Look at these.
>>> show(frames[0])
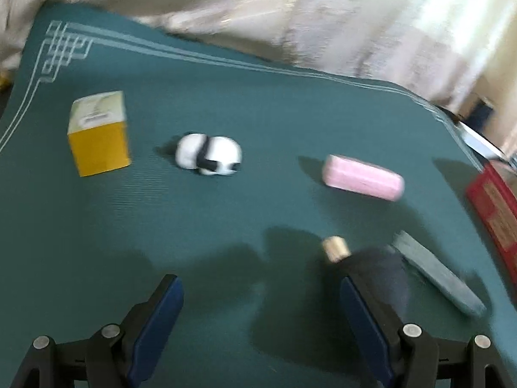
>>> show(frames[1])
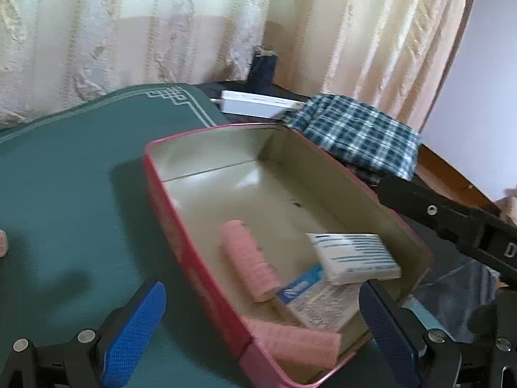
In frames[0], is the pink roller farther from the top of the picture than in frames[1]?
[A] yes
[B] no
B
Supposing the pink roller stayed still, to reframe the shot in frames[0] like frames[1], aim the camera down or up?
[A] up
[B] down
A
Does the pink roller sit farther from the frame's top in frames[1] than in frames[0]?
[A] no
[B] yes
B
